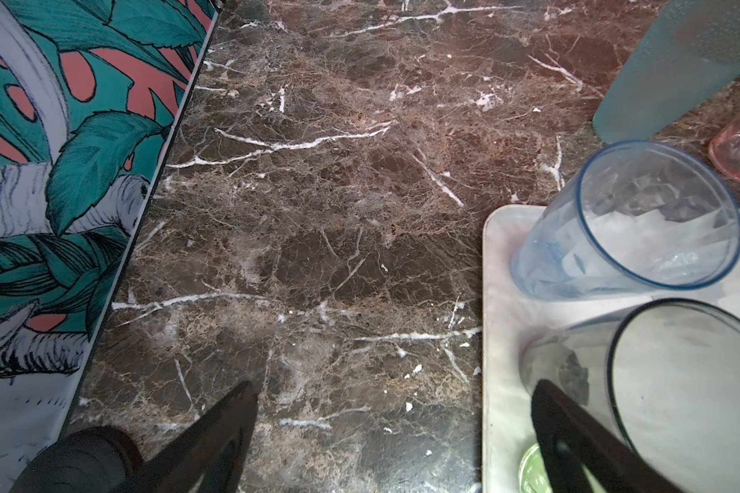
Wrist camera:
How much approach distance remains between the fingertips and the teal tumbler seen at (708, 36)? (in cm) 20.2 cm.
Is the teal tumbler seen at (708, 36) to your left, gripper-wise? Nope.
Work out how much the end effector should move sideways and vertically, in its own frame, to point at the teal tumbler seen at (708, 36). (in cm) Right 25.7 cm, up 12.0 cm.
